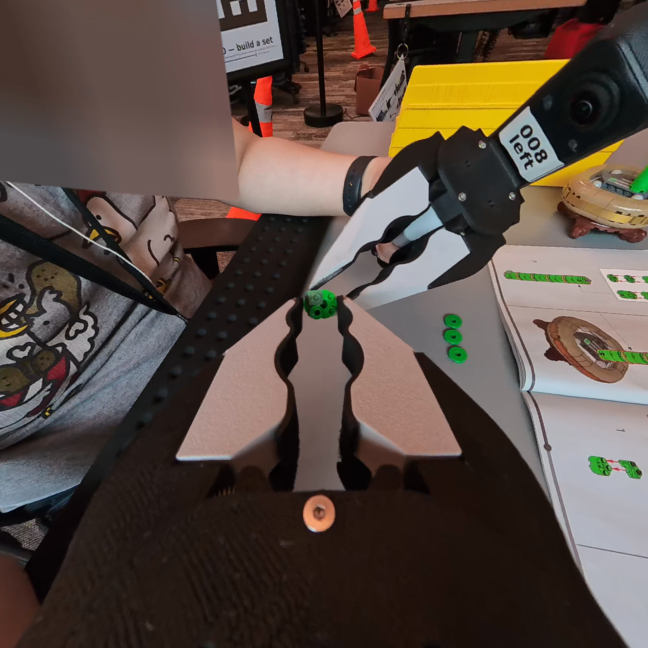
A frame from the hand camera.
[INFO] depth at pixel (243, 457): 6 cm
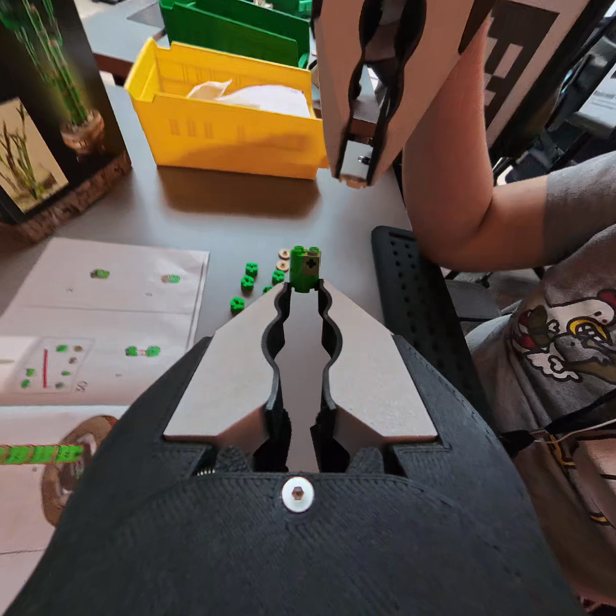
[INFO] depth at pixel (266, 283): 34 cm
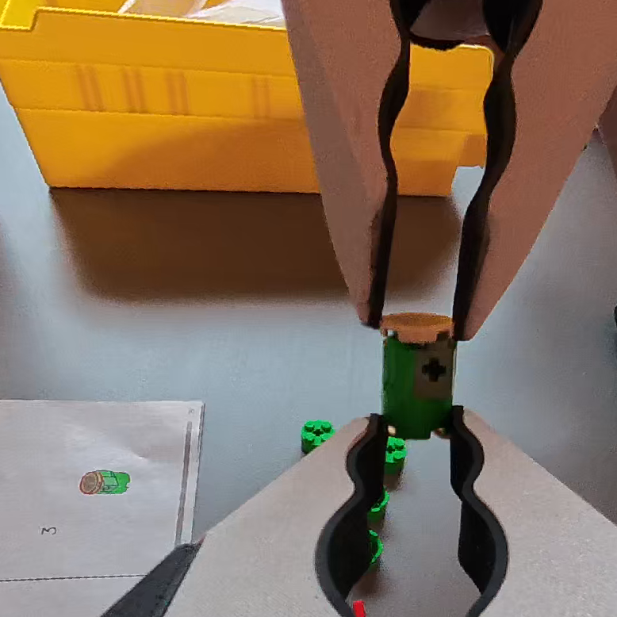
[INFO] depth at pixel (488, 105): 14 cm
